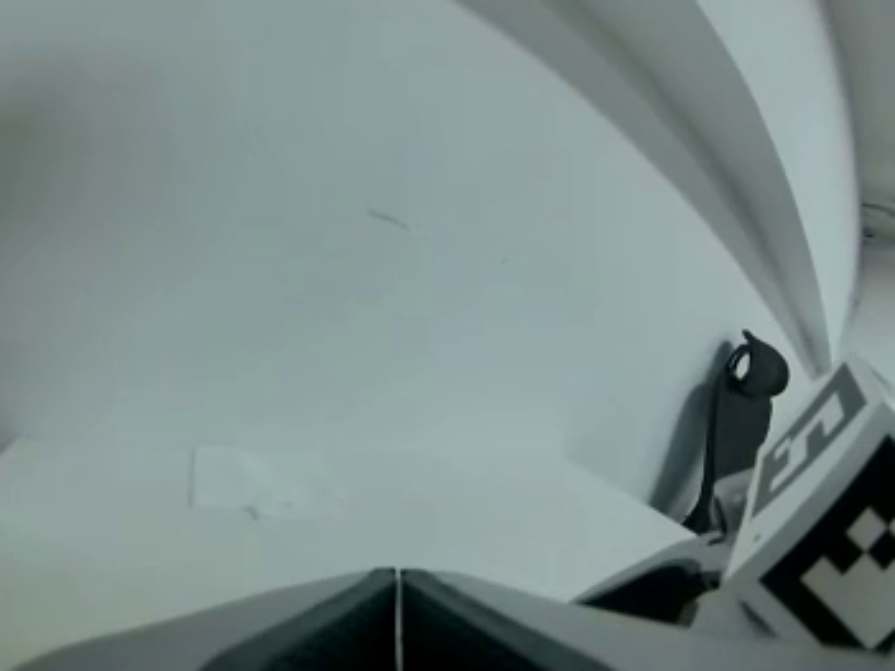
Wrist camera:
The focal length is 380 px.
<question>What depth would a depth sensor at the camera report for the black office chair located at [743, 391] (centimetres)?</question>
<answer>85.3 cm.</answer>
